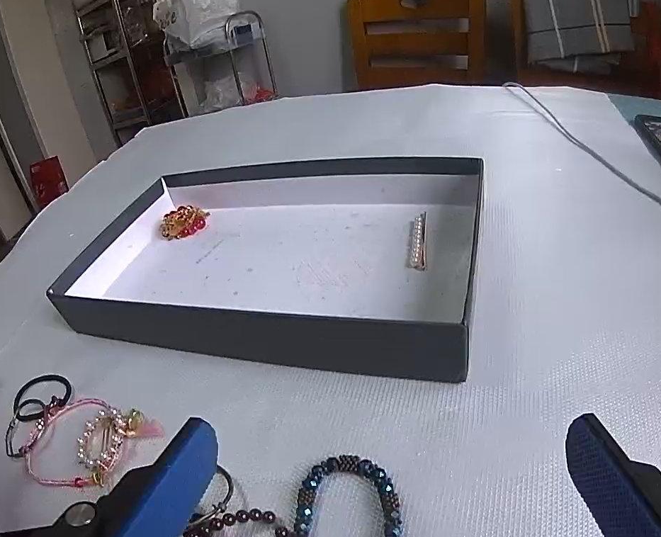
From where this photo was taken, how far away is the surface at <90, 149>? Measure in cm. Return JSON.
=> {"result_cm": 231.3}
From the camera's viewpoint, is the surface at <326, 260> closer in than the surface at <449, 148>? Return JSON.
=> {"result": true}
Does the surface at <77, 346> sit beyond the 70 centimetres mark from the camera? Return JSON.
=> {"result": false}
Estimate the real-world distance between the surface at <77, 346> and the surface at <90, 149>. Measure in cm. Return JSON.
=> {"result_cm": 252.9}
